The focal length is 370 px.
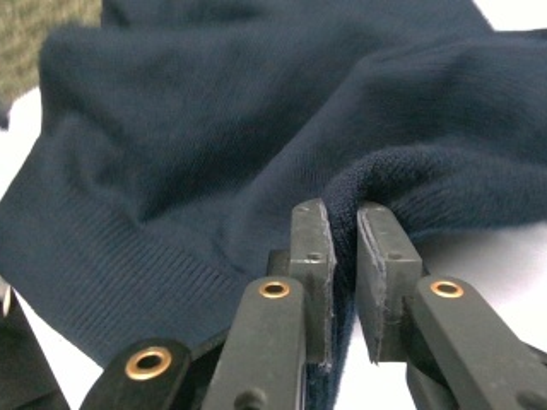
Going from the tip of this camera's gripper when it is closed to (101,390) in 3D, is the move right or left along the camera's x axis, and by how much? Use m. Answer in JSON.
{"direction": "left", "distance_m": 0.043}

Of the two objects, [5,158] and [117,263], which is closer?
[117,263]

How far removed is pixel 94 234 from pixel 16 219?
5.9 centimetres

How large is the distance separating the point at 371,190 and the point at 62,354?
0.181m

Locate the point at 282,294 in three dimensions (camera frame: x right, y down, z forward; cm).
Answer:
(0.2, 1.6, 6.8)

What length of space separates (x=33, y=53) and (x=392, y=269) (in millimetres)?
369

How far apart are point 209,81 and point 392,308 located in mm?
161

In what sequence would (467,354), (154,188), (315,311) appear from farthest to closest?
1. (154,188)
2. (315,311)
3. (467,354)

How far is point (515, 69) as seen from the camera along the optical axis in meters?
0.124

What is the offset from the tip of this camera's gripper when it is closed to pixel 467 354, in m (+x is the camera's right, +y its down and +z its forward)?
(0.008, 0.015, -0.061)

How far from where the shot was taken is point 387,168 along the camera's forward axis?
0.338ft

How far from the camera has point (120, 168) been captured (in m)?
0.219

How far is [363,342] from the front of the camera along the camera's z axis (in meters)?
0.163

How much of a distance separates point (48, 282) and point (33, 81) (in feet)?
0.721

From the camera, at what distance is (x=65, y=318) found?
0.635ft

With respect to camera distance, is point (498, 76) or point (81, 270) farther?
point (81, 270)

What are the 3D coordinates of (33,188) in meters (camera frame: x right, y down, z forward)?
(-0.145, -0.010, 0.239)

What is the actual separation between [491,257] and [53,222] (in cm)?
23.5

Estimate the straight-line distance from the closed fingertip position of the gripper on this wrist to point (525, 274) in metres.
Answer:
0.109

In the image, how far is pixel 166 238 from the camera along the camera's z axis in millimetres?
204

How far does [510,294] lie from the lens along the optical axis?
156mm

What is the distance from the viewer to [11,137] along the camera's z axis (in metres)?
0.311

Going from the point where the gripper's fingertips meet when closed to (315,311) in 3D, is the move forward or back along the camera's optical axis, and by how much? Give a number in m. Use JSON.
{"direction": "back", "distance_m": 0.035}

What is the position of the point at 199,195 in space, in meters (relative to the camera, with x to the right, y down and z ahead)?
(-0.040, -0.005, 0.208)

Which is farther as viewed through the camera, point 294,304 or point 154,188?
point 154,188

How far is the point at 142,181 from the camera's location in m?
0.212

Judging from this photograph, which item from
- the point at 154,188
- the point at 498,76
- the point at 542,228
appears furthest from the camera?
the point at 154,188
